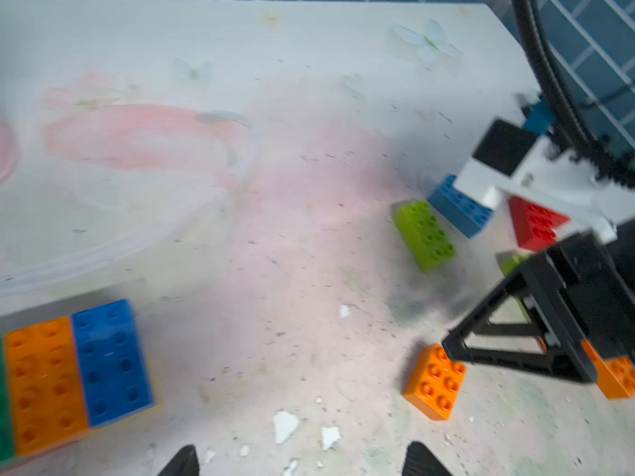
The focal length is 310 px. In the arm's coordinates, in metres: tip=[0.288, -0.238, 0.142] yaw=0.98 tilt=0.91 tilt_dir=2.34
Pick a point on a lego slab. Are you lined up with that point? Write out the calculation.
Lego slab: at (40, 383)
Where the gripper would land, going straight down: (253, 432)
Offset right in the picture: about -0.121 m
Offset up in the picture: about 0.026 m
Picture right, in the arm's axes = (cos(yaw), sin(yaw)) = (cos(0.98), sin(0.98)) = (0.557, 0.830)
Picture up, in the arm's axes = (-sin(yaw), cos(yaw)) = (-0.830, 0.557)
Move = offset right * picture right + offset up * picture up = -0.121 * (0.557, 0.830) + 0.026 * (-0.830, 0.557) = (-0.089, -0.086) m
Target = tip + move = (0.288, -0.238) + (-0.089, -0.086) = (0.199, -0.324) m
Length of the move = sqrt((-0.089)^2 + (-0.086)^2) = 0.124 m
Lined up (within 0.02 m)? 0.124 >= 0.02, so no
